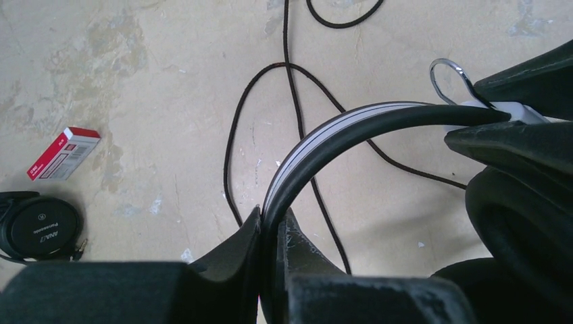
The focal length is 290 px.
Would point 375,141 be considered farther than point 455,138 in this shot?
Yes

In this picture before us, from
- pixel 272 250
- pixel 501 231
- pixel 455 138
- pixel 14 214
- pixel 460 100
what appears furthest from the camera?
pixel 14 214

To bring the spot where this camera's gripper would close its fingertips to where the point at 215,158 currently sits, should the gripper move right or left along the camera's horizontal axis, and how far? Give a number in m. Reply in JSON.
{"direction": "left", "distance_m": 0.078}

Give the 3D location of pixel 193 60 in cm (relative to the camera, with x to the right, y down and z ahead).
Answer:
(-11.2, -12.0, 33.2)

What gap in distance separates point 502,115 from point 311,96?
0.21 meters

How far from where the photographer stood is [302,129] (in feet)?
1.00

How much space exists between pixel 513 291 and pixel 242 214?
0.24 m

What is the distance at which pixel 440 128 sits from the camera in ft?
0.93

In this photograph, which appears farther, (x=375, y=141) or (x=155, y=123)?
(x=155, y=123)

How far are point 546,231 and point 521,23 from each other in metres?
0.24

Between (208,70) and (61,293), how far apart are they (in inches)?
12.88

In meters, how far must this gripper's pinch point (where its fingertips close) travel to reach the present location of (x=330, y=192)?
0.16

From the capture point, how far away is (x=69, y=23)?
364mm

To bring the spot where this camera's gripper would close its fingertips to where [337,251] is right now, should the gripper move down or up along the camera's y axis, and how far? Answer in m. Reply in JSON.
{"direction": "down", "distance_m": 0.065}

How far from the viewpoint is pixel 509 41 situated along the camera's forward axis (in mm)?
271

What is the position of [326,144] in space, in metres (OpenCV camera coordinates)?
(0.013, -0.008, 0.111)

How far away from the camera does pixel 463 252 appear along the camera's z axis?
28.0 centimetres

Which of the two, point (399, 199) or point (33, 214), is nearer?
point (399, 199)

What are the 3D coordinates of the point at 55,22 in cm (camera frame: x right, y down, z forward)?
(-30.1, -18.2, 36.8)

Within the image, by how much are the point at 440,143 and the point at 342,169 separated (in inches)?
3.87

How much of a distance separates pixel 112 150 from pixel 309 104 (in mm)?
246

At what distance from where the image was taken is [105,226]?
354 millimetres

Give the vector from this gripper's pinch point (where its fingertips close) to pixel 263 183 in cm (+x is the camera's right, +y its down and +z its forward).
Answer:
(-2.2, -0.5, 16.8)

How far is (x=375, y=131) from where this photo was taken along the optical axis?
0.360 ft

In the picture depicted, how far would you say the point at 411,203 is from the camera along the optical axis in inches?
11.36

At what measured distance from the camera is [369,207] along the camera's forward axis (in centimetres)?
29.6

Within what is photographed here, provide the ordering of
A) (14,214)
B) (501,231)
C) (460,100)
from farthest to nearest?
(14,214), (460,100), (501,231)
